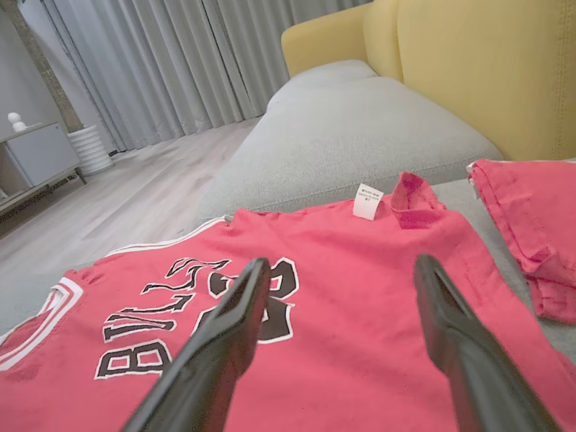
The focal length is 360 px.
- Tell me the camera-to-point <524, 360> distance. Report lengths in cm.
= 14.9
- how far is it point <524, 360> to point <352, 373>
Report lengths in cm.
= 8.7
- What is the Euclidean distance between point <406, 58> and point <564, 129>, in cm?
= 96.7
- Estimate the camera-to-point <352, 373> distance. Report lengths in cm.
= 18.7
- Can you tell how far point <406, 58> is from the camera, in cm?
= 130.9
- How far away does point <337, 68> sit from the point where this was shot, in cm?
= 217.0
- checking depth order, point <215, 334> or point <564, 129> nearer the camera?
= point <215, 334>
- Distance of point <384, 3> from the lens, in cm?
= 159.3
